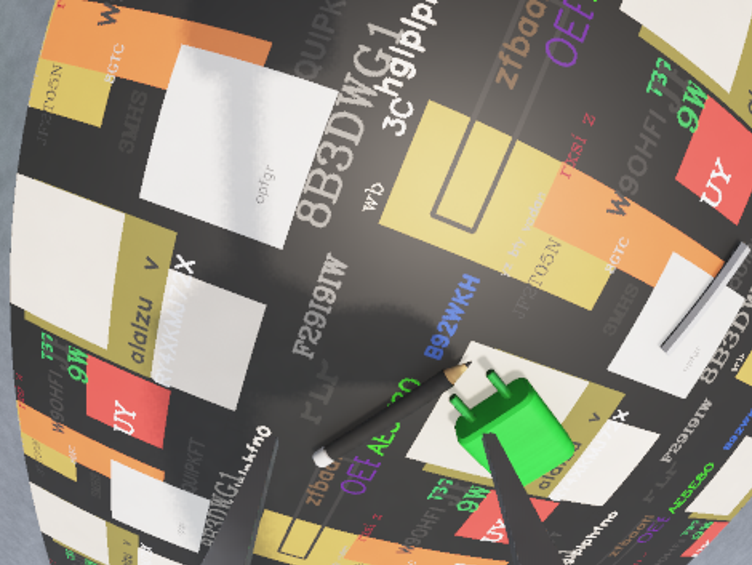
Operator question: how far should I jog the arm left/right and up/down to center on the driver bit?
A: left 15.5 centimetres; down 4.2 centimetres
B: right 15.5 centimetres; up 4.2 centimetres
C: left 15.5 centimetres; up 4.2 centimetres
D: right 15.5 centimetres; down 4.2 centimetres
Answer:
B
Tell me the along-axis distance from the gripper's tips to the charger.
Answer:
1.8 centimetres
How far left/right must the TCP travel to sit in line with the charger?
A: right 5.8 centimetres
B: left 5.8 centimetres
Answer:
A
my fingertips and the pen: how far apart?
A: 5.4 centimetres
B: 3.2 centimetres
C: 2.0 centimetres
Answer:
B
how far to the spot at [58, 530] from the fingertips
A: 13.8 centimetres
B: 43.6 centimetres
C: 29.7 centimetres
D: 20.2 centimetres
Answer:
C
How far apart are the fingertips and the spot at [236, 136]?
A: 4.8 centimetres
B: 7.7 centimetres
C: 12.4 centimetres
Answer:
C
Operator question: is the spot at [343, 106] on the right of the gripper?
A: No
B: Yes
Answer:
A
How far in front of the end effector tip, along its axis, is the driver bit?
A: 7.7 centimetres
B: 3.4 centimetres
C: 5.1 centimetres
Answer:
B
